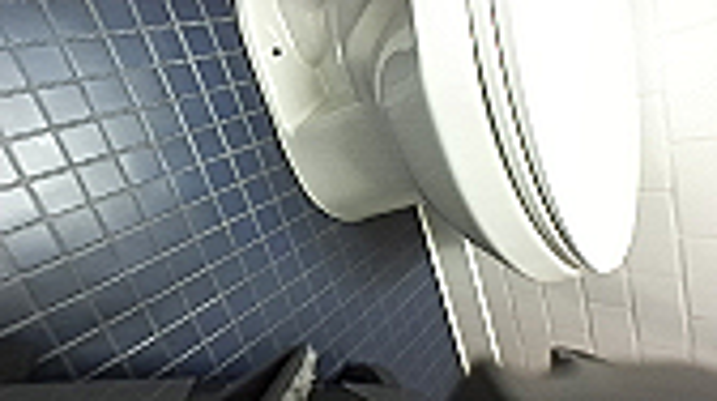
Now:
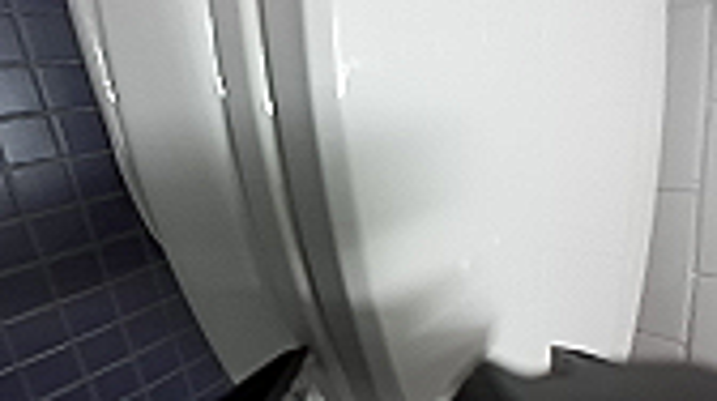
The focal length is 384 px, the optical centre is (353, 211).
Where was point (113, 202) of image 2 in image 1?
[281, 171]
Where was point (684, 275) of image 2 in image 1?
[663, 145]
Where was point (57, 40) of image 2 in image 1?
[241, 69]
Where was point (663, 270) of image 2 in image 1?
[650, 146]
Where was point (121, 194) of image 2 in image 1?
[284, 165]
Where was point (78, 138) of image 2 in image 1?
[259, 130]
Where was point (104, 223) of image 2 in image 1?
[278, 185]
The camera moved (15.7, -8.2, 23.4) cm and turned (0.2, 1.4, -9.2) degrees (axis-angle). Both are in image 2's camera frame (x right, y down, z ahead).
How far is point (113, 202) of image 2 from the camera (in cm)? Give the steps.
In image 1: (281, 171)
Lens distortion: small
With the camera's turn undone = (281, 171) rotated by (-0.2, -1.4, 9.2) degrees = (279, 160)
Disparity in x = 279 - 113 = 166 px
Pixels from centre = 279 - 353 = -74 px
Depth = (focal length × move right - pixels from centre × move ahead) / disparity = (384 × 15.7 - (-74) × 23.4) / 166 = (6028.8 - (-1731.6)) / 166 = 7760.4 / 166 = 46.7 cm
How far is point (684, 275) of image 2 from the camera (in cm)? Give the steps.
In image 1: (663, 145)
Lens distortion: small
With the camera's turn undone = (663, 145) rotated by (-0.2, -1.4, 9.2) degrees = (654, 196)
Disparity in y = 196 - 275 = -79 px
Pixels from centre = 196 - 211 = -15 px
Depth = (focal length × move down - pixels from centre × move ahead) / disparity = (384 × (-8.2) - (-15) × 23.4) / (-79) = (-3148.8 - (-351)) / (-79) = -2797.8 / (-79) = 35.4 cm
